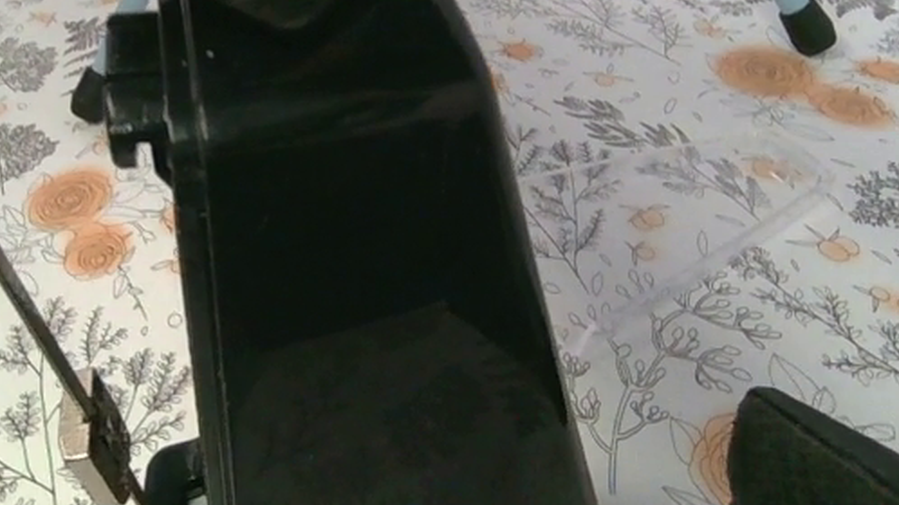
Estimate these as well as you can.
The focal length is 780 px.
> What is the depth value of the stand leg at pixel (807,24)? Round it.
38 cm.
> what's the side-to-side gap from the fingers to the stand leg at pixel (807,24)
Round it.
22 cm right.
